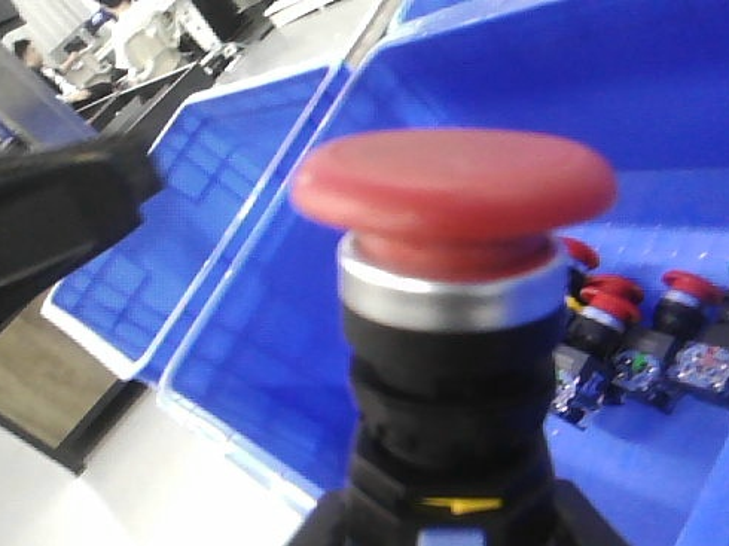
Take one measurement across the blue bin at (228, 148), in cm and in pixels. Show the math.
Actual span ≈ 32.3 cm
Opposite edges: (93, 353), (270, 74)
Apparent span = √((270 − 93)² + (353 − 74)²) = 330 px
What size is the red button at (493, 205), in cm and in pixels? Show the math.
Actual span ≈ 3.5 cm
Opposite edges: (296, 205), (609, 205)
Apparent span = 609 − 296 = 313 px
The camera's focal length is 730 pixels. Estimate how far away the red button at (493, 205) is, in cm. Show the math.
Distance = focal length × actual span ÷ apparent span = 730 × 3.5 ÷ 313 = 8.2 cm
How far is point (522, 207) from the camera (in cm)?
7.6
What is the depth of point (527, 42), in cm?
47.0
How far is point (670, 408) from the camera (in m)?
0.420
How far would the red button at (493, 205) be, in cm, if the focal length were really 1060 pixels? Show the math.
Distance = focal length × actual span ÷ apparent span = 1060 × 3.5 ÷ 313 = 11.9 cm
